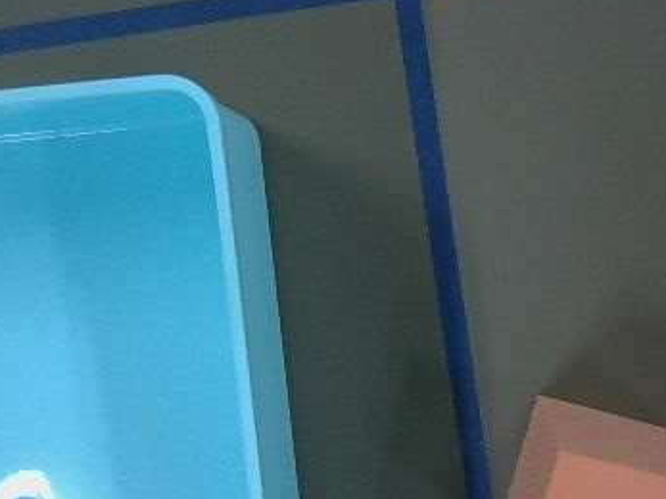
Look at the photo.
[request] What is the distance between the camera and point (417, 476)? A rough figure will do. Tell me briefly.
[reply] Estimated at 37cm.
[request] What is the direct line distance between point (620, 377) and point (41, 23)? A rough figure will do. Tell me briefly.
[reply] That's roughly 27cm.
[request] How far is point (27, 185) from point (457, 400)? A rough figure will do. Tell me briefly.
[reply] About 19cm, straight-line.
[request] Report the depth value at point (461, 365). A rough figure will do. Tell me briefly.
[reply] 36cm from the camera.
